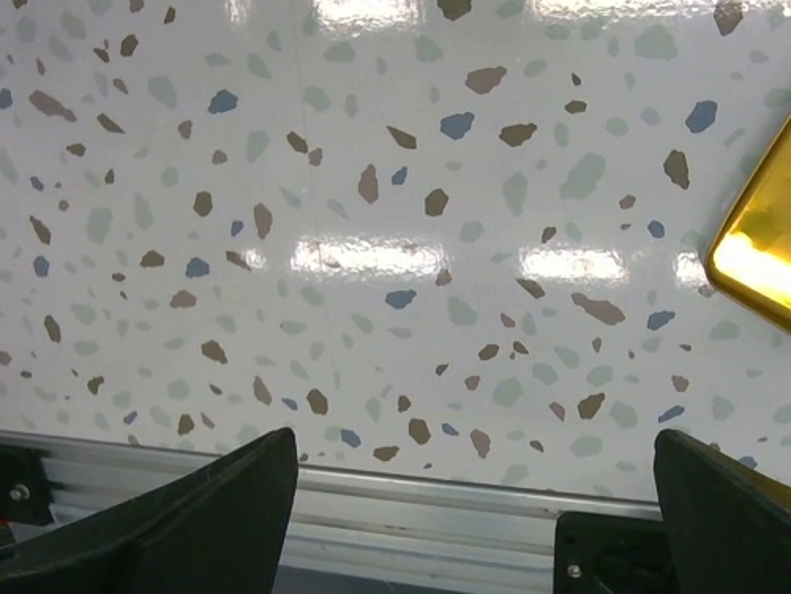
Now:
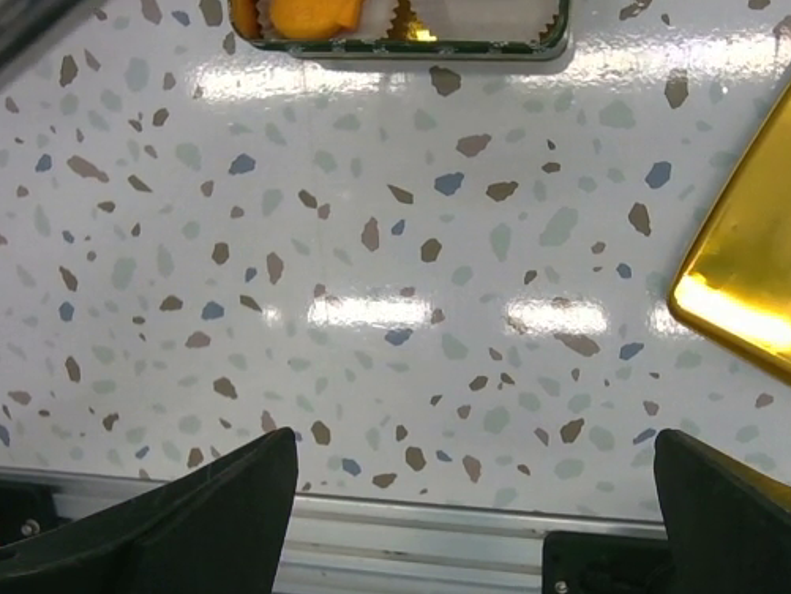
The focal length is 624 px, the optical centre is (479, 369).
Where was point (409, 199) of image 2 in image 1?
[412, 144]
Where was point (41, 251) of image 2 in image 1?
[9, 199]
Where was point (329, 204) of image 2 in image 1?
[321, 149]
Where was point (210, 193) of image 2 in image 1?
[189, 135]
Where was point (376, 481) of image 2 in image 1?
[377, 453]
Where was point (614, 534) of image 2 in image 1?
[634, 517]
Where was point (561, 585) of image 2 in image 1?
[574, 569]
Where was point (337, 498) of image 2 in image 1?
[335, 470]
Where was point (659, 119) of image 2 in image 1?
[705, 48]
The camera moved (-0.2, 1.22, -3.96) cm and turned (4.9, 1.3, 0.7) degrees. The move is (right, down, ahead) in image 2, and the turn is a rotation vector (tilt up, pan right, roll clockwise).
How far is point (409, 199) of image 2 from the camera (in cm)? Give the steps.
In image 1: (412, 144)
Lens distortion: small
With the camera's turn undone = (412, 144) rotated by (-4.9, -1.3, -0.7) degrees = (397, 203)
Disparity in x = 397 - 409 = -12 px
Pixels from centre = 397 - 479 = -82 px
Depth = (focal length × move right - pixels from centre × move ahead) / disparity = (624 × (-0.2) - (-82) × (-3.96)) / (-12) = (-124.8 - 324.72) / (-12) = -449.52 / (-12) = 37.5 cm
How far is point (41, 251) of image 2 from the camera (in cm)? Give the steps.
In image 1: (9, 199)
Lens distortion: small
With the camera's turn undone = (9, 199) rotated by (-4.9, -1.3, -0.7) degrees = (-6, 258)
Disparity in x = -6 - 41 = -47 px
Pixels from centre = -6 - 479 = -485 px
Depth = (focal length × move right - pixels from centre × move ahead) / disparity = (624 × (-0.2) - (-485) × (-3.96)) / (-47) = (-124.8 - 1920.6) / (-47) = -2045.4 / (-47) = 43.5 cm
